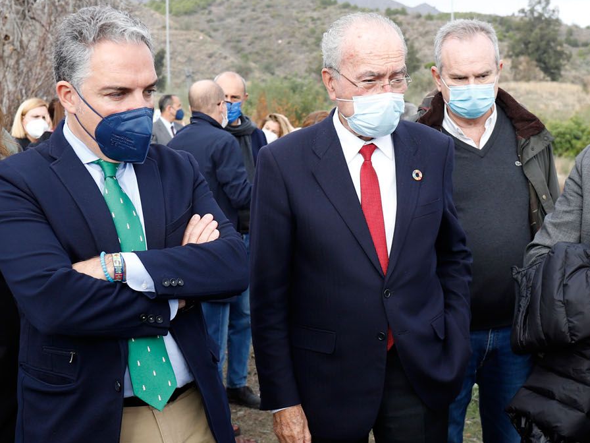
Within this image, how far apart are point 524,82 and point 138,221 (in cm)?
4667

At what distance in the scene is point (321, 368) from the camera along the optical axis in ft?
8.68

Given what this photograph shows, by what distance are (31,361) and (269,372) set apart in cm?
72

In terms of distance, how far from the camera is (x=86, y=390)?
2.21 m

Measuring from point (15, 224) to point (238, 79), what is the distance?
464cm

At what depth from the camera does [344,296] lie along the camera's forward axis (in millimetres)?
2605

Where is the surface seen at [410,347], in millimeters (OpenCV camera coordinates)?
(360, 390, 2613)

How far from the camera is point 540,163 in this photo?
331cm

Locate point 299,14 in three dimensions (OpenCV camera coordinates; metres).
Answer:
(0.48, -15.19, 65.08)

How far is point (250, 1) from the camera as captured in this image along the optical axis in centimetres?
7019

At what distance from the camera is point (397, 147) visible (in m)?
2.76

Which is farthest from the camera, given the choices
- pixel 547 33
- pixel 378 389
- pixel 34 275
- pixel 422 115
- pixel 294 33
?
pixel 294 33

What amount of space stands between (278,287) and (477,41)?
1.30 m

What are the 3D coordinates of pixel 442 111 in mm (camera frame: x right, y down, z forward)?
(597, -438, 3446)

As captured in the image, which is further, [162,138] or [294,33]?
[294,33]

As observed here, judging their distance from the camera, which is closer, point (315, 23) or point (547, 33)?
point (547, 33)

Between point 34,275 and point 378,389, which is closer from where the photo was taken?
point 34,275

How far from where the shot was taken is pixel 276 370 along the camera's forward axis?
263cm

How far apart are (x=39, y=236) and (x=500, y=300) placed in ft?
5.75

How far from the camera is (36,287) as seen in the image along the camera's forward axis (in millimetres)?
2149

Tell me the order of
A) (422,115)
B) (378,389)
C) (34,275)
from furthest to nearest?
(422,115)
(378,389)
(34,275)

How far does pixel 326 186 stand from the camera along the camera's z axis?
2637mm

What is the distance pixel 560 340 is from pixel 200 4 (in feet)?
235
